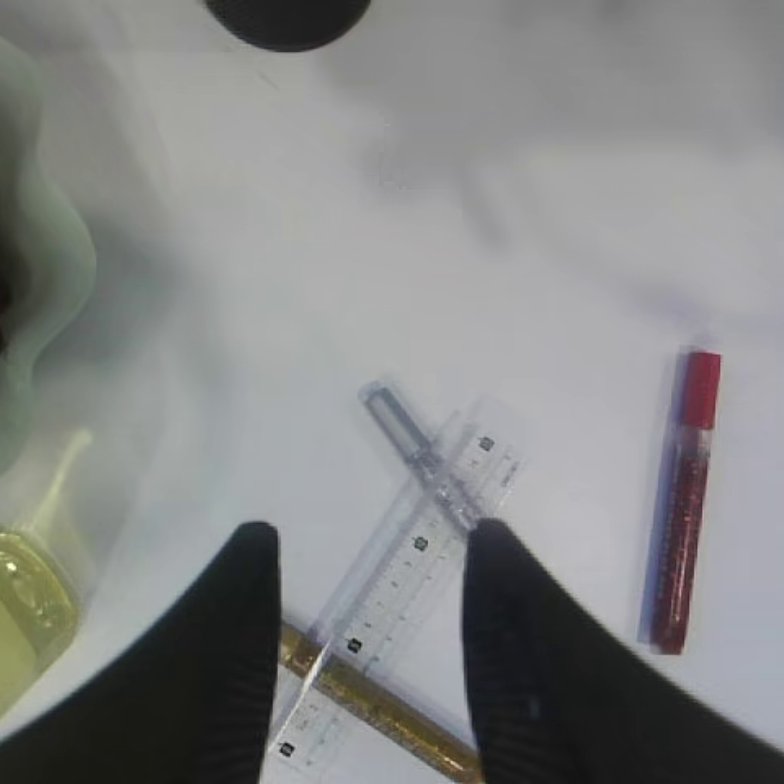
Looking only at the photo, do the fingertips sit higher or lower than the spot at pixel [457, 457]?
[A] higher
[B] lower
B
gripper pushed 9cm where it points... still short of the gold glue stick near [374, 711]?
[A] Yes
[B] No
A
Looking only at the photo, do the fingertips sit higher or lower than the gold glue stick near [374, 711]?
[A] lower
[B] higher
B
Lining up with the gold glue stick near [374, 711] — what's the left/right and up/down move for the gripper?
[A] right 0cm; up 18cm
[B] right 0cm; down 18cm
B
